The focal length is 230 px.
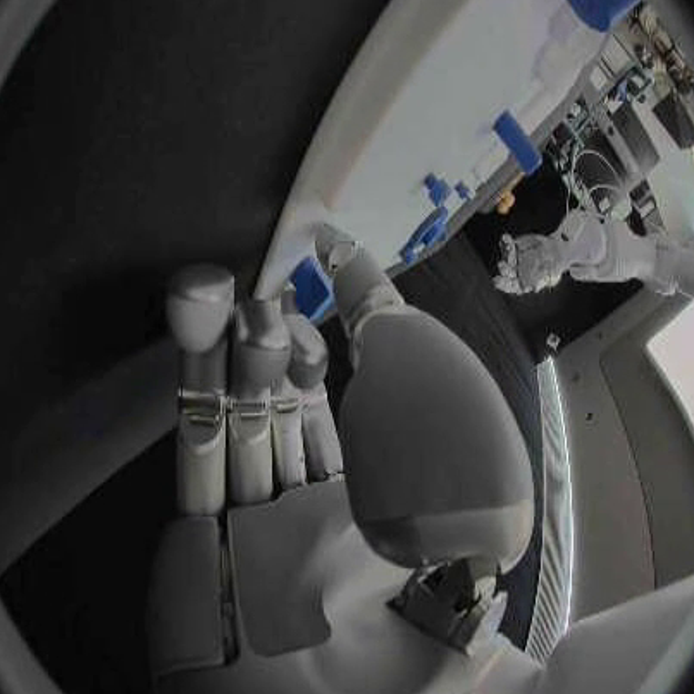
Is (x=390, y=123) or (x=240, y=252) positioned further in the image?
(x=240, y=252)

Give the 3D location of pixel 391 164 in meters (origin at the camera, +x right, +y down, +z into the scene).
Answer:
(0.020, -0.064, 0.089)

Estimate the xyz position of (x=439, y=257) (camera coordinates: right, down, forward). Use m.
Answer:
(0.706, -0.543, 1.630)

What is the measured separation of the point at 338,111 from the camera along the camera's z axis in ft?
0.210

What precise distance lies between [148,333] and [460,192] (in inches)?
11.81

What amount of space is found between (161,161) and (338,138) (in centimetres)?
5.7

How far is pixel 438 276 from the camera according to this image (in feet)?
4.819

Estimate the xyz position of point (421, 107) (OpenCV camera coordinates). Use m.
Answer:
(0.028, -0.072, 0.066)

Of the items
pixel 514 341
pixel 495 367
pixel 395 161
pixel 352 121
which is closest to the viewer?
pixel 352 121

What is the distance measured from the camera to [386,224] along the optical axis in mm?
184

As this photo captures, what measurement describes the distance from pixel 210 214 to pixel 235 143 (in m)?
0.024

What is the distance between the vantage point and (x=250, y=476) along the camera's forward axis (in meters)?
0.086

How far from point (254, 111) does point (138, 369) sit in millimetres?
120

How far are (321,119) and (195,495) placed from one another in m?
0.124

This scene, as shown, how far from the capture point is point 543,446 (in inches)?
59.46

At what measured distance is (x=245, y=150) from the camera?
0.060m

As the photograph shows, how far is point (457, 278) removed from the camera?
65.77 inches

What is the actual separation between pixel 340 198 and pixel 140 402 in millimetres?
164

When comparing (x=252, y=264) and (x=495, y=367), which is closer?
(x=252, y=264)

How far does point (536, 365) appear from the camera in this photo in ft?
7.539

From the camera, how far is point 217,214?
72 millimetres

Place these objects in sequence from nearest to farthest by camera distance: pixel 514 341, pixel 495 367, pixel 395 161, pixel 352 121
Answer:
pixel 352 121 < pixel 395 161 < pixel 495 367 < pixel 514 341

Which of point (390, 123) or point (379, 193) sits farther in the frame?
point (379, 193)
